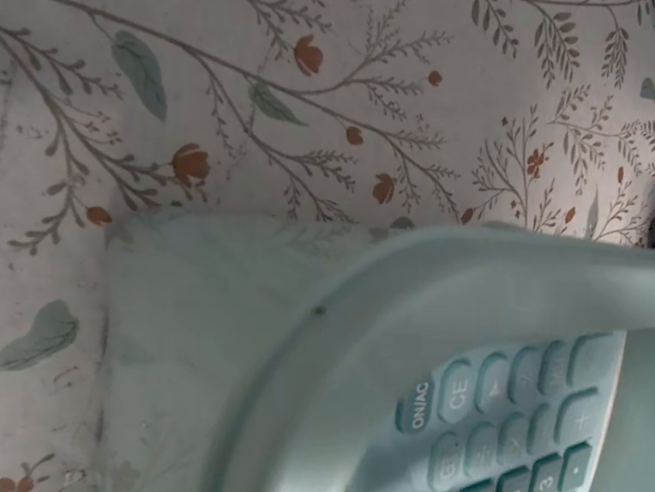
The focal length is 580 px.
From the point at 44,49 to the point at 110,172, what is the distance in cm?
3.2

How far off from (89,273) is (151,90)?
0.176 ft

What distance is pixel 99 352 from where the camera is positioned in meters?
0.20

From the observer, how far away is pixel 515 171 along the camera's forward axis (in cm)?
28.0

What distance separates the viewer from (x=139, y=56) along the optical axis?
7.32 inches

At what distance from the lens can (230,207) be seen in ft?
0.69

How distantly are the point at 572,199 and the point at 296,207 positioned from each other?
17.3 cm

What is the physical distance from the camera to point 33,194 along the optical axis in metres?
0.18

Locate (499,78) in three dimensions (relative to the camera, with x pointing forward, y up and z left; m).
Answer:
(0.260, 0.070, -0.079)

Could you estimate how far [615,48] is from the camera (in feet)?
0.98

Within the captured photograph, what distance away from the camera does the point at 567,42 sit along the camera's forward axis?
10.96 inches

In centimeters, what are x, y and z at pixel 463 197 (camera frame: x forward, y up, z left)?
(26.5, 2.0, -6.5)

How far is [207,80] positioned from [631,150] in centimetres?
25.7

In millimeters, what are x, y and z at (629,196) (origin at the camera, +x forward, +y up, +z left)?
(341, 30, -192)

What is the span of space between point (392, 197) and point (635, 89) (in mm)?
179

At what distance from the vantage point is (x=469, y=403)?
0.542 feet

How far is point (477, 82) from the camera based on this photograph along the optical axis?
0.832ft
